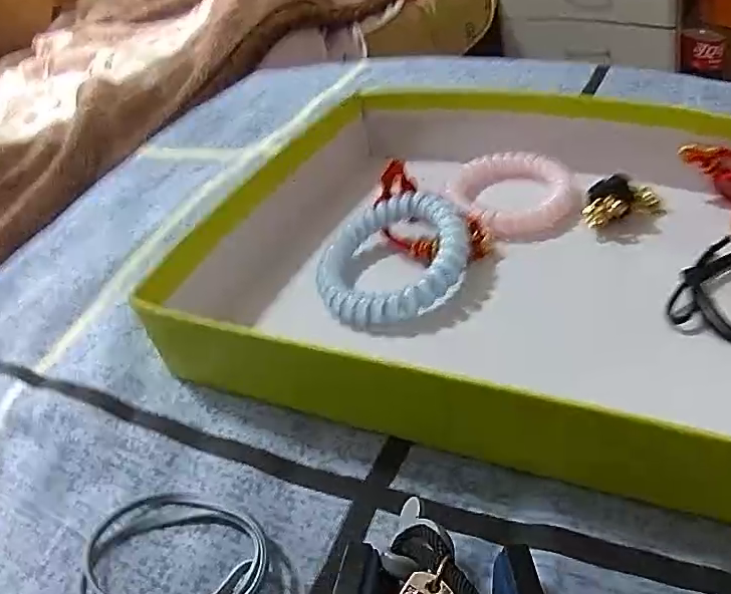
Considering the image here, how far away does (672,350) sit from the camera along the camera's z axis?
0.158 metres

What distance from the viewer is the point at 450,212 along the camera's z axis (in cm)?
20.3

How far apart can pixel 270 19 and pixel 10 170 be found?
0.374 metres

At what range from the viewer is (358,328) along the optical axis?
0.194 metres

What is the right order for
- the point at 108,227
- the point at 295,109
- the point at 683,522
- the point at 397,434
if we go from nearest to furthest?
the point at 683,522 < the point at 397,434 < the point at 108,227 < the point at 295,109

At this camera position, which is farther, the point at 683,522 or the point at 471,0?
the point at 471,0

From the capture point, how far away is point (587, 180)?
0.770 feet

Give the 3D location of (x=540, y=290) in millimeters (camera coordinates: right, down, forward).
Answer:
(54, -3, 189)

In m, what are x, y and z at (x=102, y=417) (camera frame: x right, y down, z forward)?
(-0.089, 0.037, 0.193)

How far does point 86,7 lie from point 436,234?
2104mm

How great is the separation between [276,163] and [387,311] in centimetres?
8.7

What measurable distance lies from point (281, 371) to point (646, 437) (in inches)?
3.62

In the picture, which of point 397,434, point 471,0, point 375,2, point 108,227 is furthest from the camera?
point 471,0

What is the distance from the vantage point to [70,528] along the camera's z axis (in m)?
0.161

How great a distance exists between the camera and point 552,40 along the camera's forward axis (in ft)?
4.062

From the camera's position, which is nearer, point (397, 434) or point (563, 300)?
point (397, 434)

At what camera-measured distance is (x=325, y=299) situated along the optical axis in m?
0.204

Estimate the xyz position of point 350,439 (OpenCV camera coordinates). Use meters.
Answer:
(-0.004, 0.038, 0.163)

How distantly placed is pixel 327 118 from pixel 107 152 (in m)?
0.458

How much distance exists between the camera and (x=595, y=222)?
0.665 feet

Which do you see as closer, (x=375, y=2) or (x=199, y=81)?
(x=199, y=81)

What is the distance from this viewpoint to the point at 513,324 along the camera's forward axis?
0.180m

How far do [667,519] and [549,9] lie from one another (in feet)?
4.289
